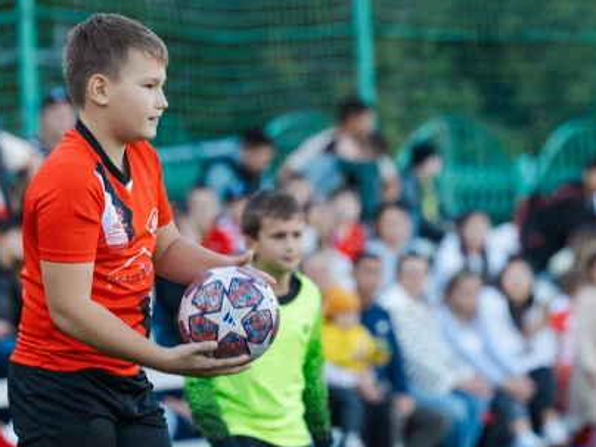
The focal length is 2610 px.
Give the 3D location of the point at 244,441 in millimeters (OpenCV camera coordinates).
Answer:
(-217, 879, 10518)

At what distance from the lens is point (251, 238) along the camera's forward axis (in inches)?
426

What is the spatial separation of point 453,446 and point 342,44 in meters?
8.07

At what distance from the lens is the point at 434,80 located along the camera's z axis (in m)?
30.6

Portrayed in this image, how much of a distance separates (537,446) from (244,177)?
2.84 m

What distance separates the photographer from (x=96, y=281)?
7871 millimetres

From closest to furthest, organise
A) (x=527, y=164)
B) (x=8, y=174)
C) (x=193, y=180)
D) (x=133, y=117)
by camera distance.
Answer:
(x=133, y=117), (x=8, y=174), (x=193, y=180), (x=527, y=164)

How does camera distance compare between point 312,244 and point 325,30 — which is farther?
point 325,30

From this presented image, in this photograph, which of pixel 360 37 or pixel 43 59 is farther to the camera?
pixel 360 37

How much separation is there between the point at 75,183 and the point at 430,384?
1018 centimetres

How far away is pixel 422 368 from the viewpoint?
17.6 metres

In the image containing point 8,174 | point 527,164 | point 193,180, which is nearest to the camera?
point 8,174

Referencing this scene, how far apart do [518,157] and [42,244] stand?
20.3 m

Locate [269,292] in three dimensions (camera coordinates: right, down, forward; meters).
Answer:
(-0.09, 0.22, 8.35)

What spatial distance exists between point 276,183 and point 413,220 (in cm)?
191

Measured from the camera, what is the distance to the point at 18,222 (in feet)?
51.4

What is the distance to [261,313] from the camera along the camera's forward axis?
8.16 meters

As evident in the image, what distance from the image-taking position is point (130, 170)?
8.13 meters

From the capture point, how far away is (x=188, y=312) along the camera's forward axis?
827 centimetres

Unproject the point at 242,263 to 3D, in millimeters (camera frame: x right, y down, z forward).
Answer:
(-180, 130, 8516)

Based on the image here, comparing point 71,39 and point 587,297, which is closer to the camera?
point 71,39

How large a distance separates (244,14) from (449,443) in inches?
307

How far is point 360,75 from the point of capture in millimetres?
23955
